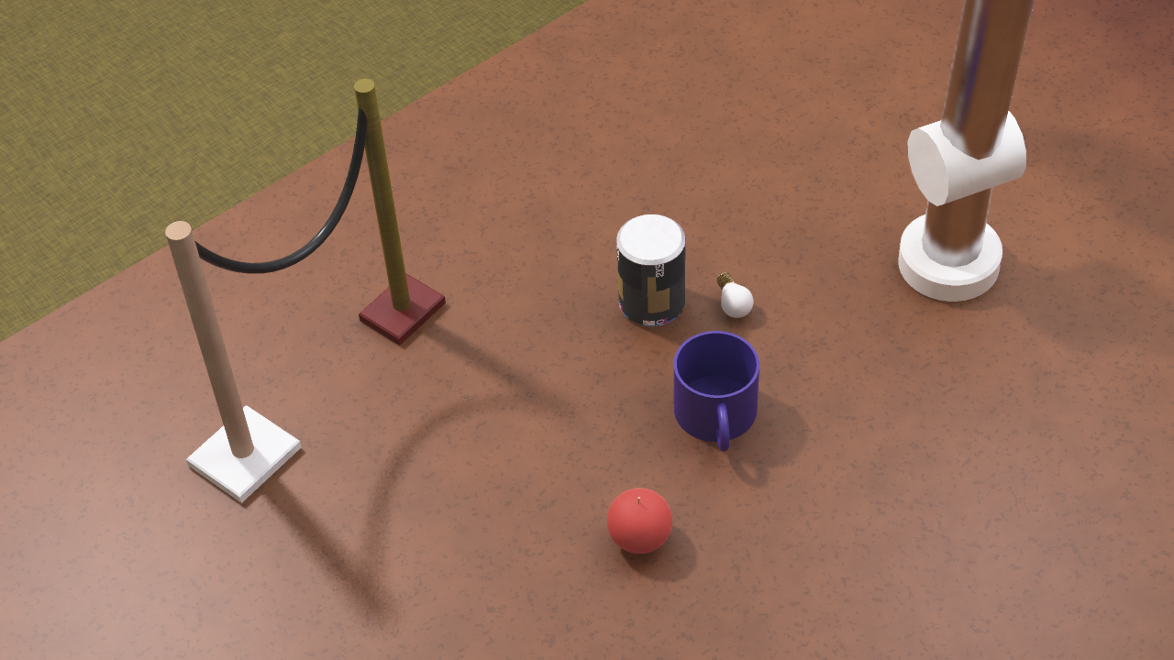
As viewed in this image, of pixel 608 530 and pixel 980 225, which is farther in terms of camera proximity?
pixel 980 225

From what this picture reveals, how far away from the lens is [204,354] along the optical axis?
6.165 ft

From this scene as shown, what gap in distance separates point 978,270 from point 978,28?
351 millimetres

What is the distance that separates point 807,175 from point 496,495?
1.874ft

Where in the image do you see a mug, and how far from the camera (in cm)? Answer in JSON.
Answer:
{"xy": [715, 387], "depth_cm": 206.0}

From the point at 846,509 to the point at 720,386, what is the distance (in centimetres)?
20.0

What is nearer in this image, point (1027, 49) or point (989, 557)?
point (989, 557)

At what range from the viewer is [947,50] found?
2391 millimetres

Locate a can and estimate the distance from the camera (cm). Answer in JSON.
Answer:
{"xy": [651, 269], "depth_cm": 204.5}

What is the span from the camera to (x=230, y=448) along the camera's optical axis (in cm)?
200.9

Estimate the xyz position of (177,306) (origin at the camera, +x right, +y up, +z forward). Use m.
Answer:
(-0.462, 0.026, 2.167)

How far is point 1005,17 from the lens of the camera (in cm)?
182.5

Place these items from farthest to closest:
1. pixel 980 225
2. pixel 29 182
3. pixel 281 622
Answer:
pixel 29 182 > pixel 980 225 > pixel 281 622

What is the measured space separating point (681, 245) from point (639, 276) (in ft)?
0.181

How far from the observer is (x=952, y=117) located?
1.957 m

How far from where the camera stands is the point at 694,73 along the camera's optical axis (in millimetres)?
2381

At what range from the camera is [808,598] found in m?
1.893

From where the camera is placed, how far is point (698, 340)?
201.8cm

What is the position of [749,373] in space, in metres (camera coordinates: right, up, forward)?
(0.172, -0.046, 2.032)
